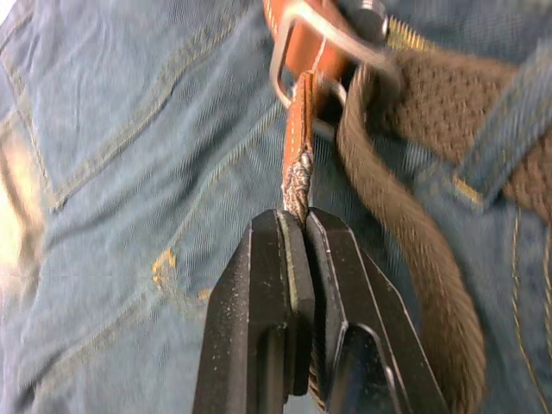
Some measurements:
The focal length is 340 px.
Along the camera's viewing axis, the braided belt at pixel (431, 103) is 101 mm out.
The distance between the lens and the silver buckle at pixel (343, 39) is 98 mm.
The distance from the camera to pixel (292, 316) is 61 mm.
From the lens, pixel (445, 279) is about 88 mm away.
